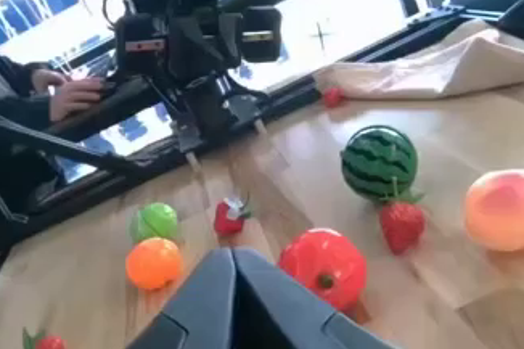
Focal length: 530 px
**Taking min over x of the image's centre point and the pink-orange peach, which would be picked, the centre or the object?**
the centre

**If I drag the pink-orange peach straight away from the red tomato at (322, 258), which way does it move in the image, right or left?**
right

